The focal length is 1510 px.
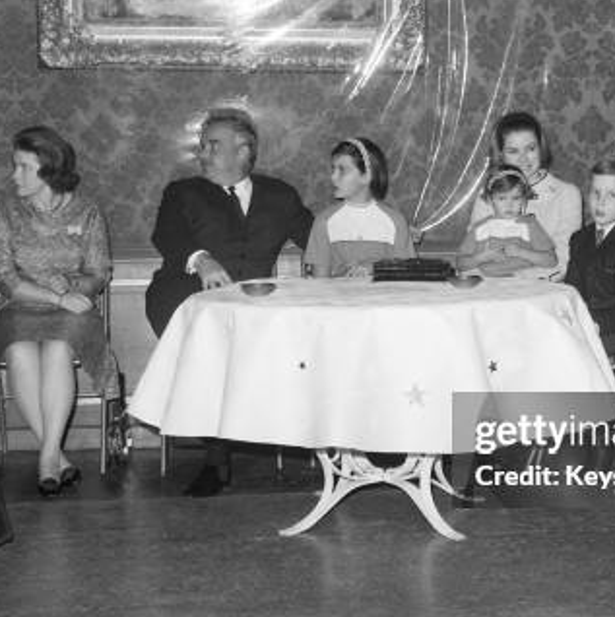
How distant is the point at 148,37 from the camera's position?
6.61 meters

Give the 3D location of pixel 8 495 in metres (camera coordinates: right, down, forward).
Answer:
(-1.08, 0.67, 5.52)

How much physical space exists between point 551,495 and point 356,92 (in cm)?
227

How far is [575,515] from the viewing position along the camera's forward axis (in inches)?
196

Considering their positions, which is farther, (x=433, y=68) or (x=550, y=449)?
(x=433, y=68)

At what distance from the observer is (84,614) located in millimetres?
4070

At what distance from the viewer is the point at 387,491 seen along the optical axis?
539cm

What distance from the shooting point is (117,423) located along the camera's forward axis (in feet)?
19.9

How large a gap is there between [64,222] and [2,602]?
2.09 m

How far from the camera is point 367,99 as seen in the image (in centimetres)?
673

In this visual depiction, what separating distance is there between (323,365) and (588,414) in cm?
83

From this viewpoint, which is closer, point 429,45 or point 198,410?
point 198,410

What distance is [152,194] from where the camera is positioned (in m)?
6.78

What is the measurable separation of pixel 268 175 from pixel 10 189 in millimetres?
1110

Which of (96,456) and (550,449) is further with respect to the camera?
(96,456)

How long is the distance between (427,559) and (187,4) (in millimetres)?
3065

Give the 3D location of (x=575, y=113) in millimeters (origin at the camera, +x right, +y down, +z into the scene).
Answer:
(1216, -885, 6824)

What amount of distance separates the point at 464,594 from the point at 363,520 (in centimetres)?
86

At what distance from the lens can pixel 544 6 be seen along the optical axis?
6.75 metres

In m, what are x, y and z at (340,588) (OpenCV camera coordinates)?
(0.09, 0.78, 4.25)

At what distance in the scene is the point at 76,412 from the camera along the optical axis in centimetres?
647
